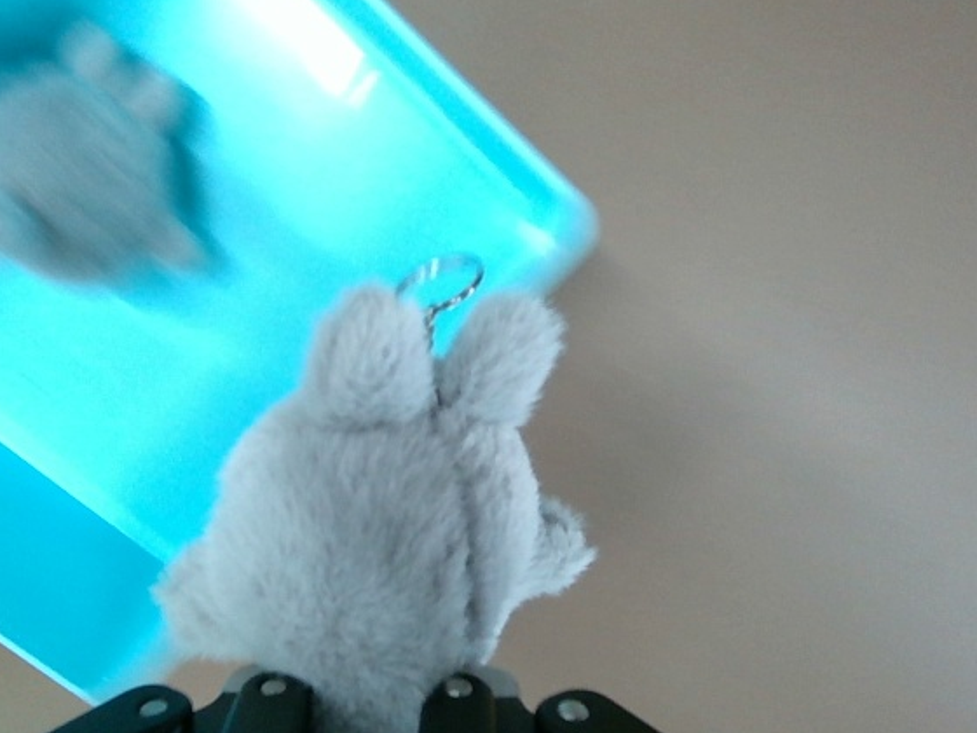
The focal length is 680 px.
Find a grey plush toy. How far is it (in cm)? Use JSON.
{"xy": [370, 550], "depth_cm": 11.7}
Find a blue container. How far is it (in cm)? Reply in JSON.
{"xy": [53, 424], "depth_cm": 38.4}
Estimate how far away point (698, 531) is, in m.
0.40
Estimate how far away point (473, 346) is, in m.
0.13
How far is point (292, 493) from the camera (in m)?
0.12
